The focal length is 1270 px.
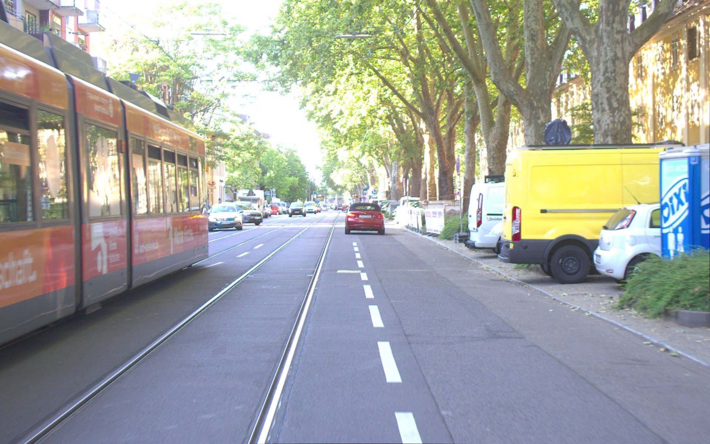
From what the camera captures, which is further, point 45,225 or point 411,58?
point 411,58

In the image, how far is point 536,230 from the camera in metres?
23.1

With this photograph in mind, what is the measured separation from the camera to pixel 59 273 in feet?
42.2

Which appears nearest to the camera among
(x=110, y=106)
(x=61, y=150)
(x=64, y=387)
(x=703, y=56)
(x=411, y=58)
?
(x=64, y=387)

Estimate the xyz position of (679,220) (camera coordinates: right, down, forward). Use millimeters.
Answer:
(4985, 48, 19313)

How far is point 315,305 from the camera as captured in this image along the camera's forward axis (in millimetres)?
18662

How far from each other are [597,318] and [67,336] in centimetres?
705

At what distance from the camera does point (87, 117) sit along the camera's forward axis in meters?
14.8

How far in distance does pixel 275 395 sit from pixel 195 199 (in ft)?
46.6

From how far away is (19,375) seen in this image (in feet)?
37.4

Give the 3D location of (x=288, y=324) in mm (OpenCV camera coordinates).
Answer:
(-793, 1323, 15752)

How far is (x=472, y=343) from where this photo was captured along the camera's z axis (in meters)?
13.8

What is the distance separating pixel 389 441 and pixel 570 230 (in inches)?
606

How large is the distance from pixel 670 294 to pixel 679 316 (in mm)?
784

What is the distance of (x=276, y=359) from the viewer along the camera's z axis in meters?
12.4

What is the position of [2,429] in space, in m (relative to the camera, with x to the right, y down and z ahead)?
(-2.41, 1.45, 8.72)

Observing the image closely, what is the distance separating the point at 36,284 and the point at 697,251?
10.5 meters

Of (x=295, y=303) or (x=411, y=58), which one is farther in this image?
(x=411, y=58)

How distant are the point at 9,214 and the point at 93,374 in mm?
1603

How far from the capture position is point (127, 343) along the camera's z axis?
45.6ft

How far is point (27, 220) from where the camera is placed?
11.7m

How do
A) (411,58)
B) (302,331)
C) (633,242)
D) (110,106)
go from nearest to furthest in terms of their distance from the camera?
(302,331) < (110,106) < (633,242) < (411,58)

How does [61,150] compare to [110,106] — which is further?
[110,106]
